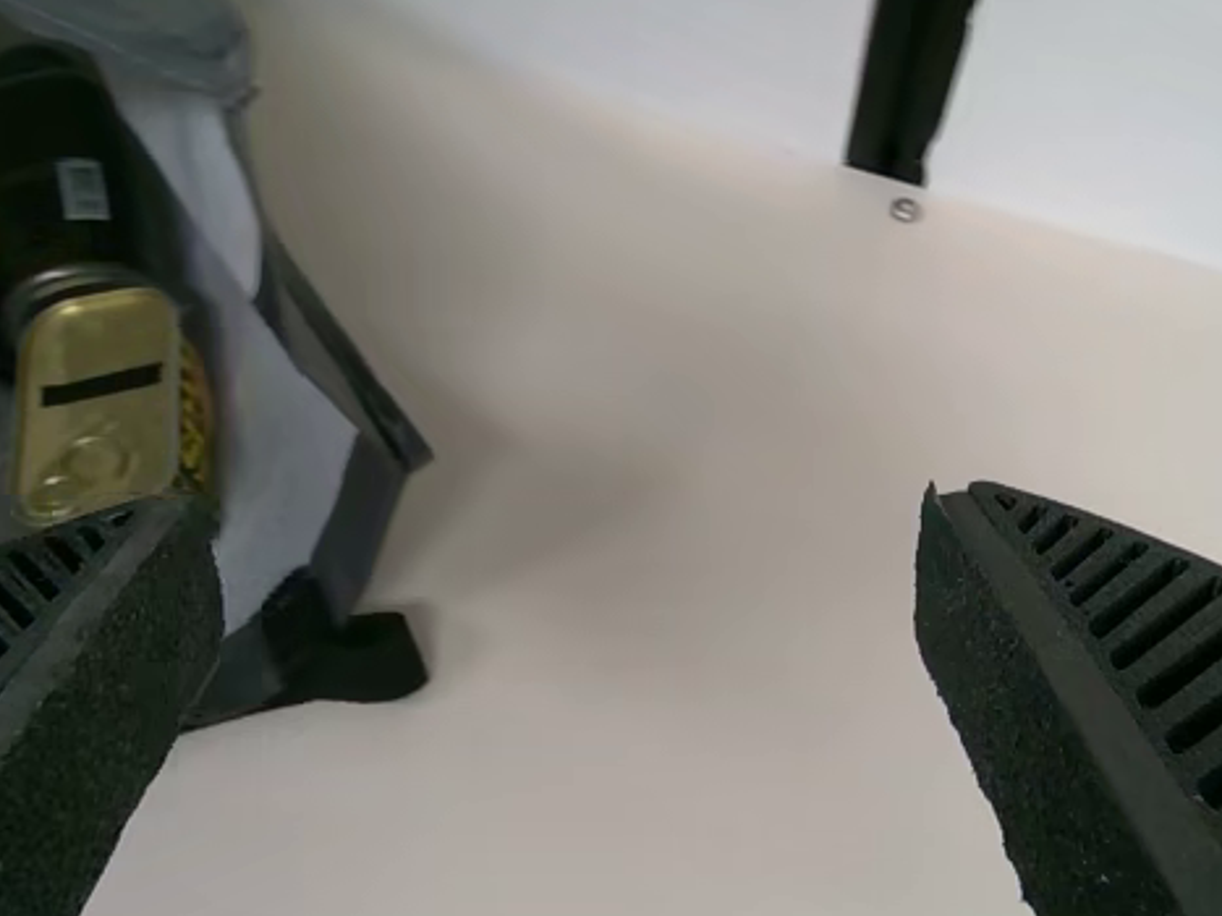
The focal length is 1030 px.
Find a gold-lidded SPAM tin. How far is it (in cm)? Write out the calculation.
Location: (100, 362)
Edges: (20, 403), (180, 407)
Size in the image = √((180 - 20)² + (407 - 403)²) = 160 px
Real size ≈ 5.7 cm
Depth = focal length × real size / size in the image = 1030 × 5.7 / 160 = 36.7 cm
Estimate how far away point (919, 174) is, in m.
0.478
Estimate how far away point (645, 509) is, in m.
0.388
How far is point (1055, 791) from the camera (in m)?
0.080
